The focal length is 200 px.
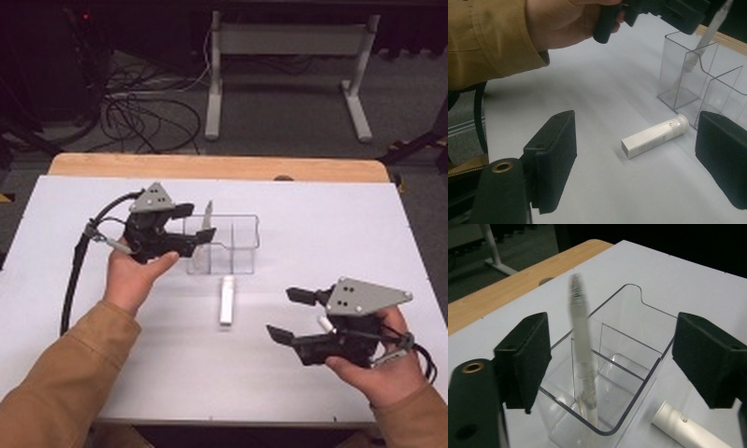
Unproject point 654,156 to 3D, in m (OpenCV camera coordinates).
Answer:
(0.071, 0.055, 0.245)

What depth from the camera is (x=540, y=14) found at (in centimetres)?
25.5

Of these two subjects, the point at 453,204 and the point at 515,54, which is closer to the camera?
the point at 453,204

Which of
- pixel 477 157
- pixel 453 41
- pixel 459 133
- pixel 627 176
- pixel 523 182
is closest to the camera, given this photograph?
pixel 523 182

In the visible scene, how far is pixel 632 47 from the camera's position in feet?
1.503

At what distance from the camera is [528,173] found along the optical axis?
0.069 metres

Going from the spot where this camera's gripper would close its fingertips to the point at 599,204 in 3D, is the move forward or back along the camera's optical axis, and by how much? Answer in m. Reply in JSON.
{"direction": "forward", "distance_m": 0.097}

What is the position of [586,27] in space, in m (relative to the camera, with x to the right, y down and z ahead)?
(-0.015, -0.121, 0.291)

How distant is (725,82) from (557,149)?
0.795 feet

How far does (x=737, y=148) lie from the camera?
0.068 metres

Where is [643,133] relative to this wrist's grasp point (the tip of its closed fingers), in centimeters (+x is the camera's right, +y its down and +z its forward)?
(3.9, 1.9, 13.5)

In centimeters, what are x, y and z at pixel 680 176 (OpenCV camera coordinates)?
(9.4, 7.3, 22.3)

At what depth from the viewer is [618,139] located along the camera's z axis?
0.269 m

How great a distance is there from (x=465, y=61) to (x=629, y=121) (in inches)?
9.21

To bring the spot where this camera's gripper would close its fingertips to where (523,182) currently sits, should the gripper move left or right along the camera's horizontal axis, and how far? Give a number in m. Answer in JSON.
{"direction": "left", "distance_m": 0.039}

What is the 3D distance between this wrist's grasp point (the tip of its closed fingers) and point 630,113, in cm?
19.4

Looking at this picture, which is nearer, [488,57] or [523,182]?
[523,182]

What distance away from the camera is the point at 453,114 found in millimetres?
1452

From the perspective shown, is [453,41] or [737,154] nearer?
[737,154]

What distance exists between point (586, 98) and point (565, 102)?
0.033m

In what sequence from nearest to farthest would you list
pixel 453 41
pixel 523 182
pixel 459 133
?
pixel 523 182 < pixel 453 41 < pixel 459 133

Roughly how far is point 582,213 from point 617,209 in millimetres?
35

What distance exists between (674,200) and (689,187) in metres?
0.023

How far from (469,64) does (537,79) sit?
117 mm

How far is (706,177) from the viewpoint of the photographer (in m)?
0.218

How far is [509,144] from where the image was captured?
0.276m

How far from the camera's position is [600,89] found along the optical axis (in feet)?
1.148
